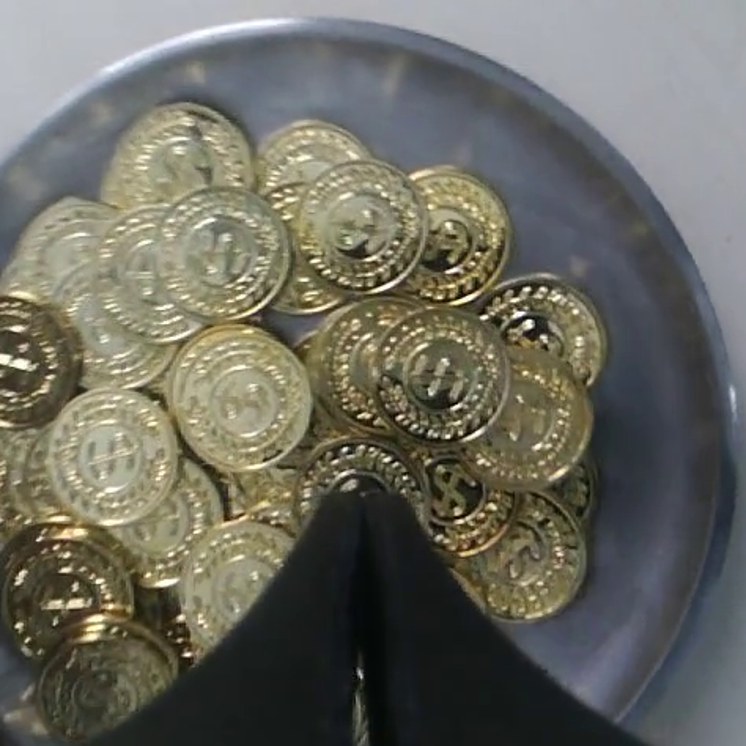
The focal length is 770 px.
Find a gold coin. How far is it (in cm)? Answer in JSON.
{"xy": [16, 362], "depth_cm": 19.8}
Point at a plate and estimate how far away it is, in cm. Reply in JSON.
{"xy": [430, 103], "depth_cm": 18.8}
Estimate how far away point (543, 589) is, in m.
0.189
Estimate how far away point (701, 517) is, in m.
0.181
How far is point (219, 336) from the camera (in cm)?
19.3
